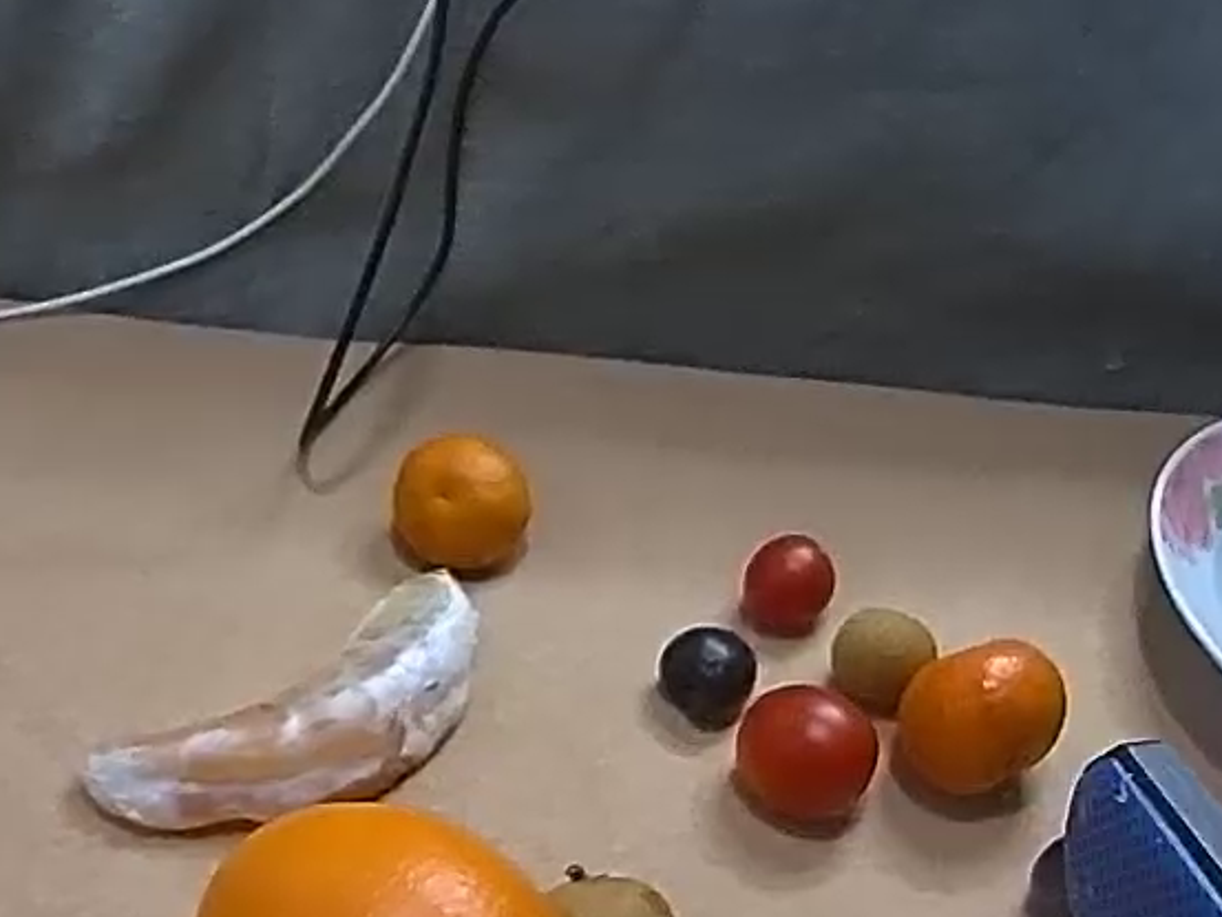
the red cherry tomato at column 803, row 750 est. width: 3.1 centimeters
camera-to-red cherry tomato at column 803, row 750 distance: 28.5 centimeters
